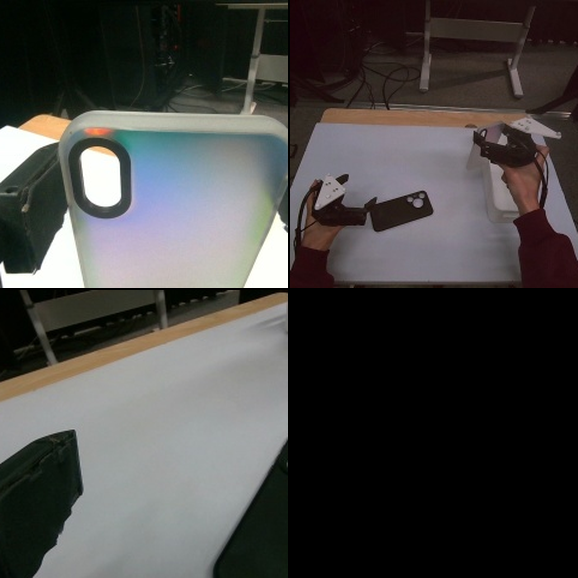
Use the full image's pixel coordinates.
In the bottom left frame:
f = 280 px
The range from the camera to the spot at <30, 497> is 2.8 inches.
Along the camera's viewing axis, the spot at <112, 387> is 13.9 inches out.
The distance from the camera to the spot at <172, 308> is 91.0 inches.
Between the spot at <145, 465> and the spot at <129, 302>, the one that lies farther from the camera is the spot at <129, 302>.
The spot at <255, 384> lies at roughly 12.3 inches from the camera.
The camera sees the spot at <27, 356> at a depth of 76.0 inches.
